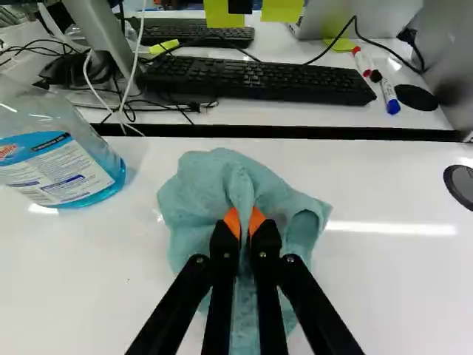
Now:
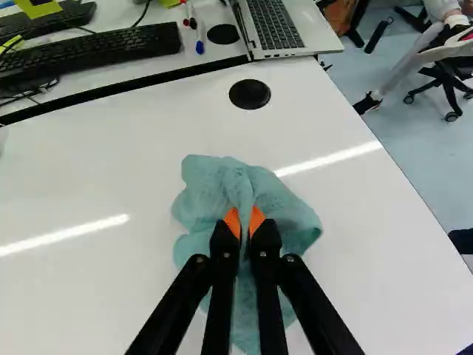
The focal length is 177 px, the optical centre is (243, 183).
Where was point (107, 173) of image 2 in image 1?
hidden
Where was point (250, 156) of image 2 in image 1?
out of view
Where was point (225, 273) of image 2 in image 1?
on the gripper
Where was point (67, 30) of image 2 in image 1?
[226, 49]
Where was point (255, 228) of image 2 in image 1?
moved
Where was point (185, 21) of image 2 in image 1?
[366, 71]
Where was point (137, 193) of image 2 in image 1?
hidden
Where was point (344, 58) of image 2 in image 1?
hidden
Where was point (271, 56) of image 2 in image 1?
out of view
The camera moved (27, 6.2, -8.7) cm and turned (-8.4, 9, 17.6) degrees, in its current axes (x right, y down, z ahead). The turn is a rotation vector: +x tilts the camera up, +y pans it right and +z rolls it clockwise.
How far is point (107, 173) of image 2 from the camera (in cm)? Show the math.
Match in image 1: hidden, so can't triangulate
Depth by eye: about 30.1 cm
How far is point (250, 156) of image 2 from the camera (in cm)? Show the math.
Match in image 1: out of view, so can't triangulate
Depth by eye: about 31.3 cm
